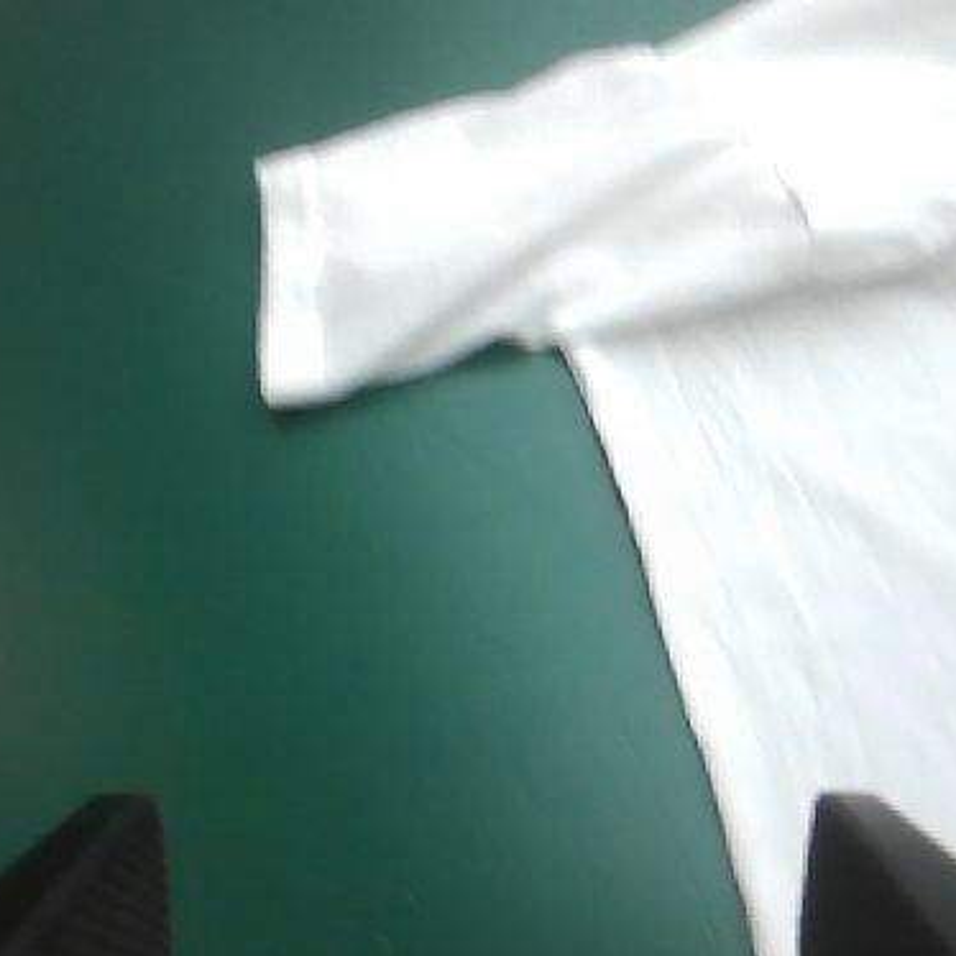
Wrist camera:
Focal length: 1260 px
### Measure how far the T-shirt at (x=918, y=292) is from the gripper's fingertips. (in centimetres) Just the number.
32.3

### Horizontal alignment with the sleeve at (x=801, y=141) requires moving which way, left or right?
right

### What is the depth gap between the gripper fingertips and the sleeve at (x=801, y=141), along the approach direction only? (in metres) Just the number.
0.336

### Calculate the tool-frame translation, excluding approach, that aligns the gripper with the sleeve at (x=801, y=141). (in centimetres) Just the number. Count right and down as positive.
10.7, -5.0

